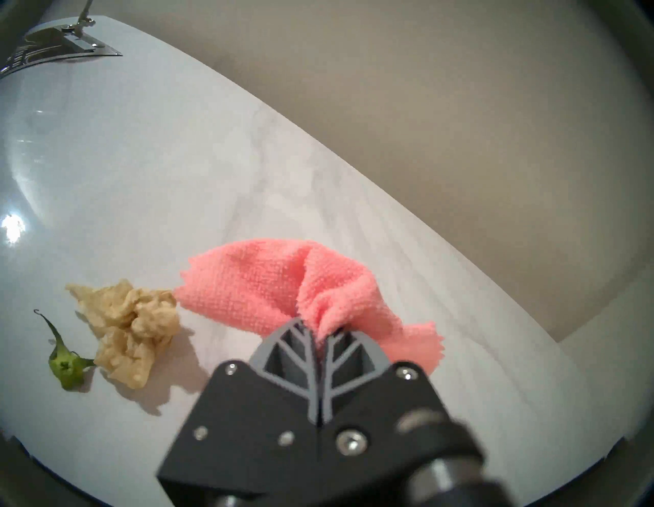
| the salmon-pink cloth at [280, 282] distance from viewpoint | 0.117 m. |
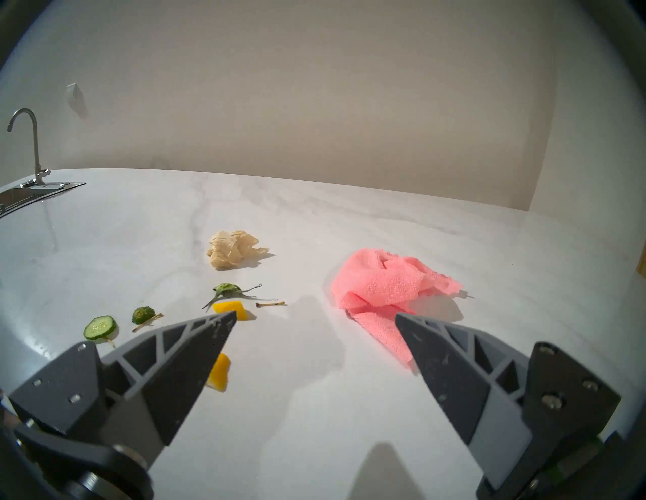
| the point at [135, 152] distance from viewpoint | 0.994 m. |
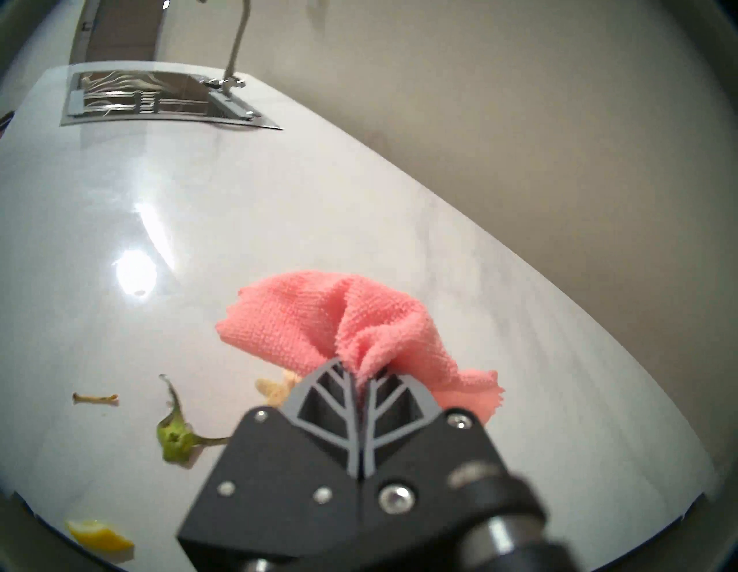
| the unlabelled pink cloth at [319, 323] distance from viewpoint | 0.118 m. |
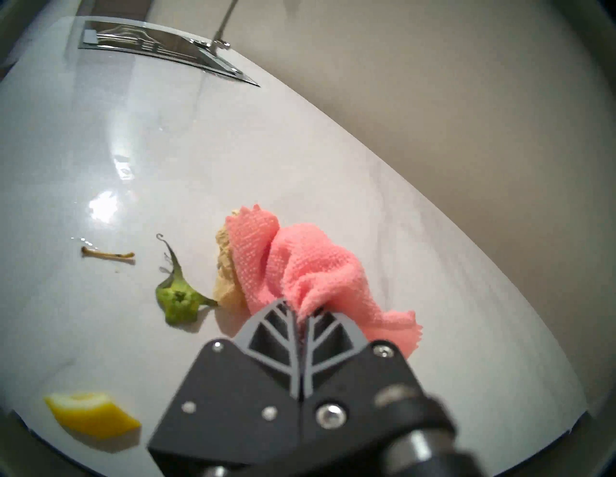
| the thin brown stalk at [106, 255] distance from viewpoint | 0.110 m. |
